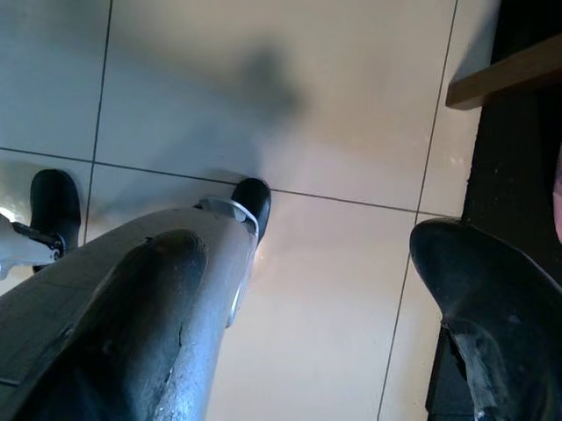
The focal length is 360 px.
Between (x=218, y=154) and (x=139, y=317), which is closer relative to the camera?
(x=139, y=317)

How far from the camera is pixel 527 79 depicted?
1.470 ft

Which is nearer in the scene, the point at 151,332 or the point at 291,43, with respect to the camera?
the point at 151,332

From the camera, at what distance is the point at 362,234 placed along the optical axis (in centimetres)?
64.7

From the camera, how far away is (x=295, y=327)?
646 millimetres

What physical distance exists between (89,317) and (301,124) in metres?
0.57

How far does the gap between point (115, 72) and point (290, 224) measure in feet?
1.24

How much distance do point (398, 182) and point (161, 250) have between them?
0.60 m

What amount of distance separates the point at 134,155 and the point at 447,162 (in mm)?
545

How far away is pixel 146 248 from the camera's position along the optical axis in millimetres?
82

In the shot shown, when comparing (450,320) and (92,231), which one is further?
(92,231)

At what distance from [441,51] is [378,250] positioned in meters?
0.37

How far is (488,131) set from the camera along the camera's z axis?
0.62 meters

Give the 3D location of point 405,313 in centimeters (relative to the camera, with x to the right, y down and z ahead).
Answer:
(23.7, 20.5, 66.3)

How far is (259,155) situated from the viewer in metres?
0.60

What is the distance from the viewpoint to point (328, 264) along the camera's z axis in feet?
2.12

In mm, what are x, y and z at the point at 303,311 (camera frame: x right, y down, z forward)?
(44, 195, 646)

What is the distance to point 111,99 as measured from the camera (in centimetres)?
56.9

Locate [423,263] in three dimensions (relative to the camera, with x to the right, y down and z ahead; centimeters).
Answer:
(3.9, 1.6, 9.5)

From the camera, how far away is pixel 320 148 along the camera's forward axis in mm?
613

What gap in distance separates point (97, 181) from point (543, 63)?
2.123 feet
